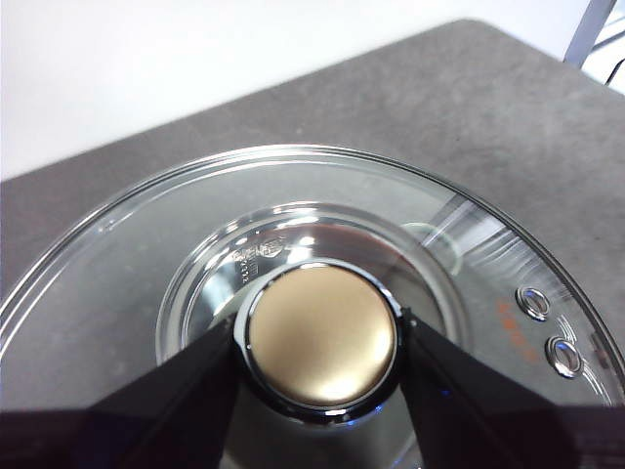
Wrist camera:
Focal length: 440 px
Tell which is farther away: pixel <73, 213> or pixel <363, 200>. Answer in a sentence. Pixel <73, 213> is deeper.
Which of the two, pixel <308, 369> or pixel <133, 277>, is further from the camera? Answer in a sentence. Pixel <133, 277>, it's more distant.
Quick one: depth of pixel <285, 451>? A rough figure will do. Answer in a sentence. It's about 12 centimetres away.
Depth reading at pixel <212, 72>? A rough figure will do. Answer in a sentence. It's about 72 centimetres away.
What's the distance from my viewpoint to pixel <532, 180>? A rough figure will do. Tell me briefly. 67 centimetres from the camera.
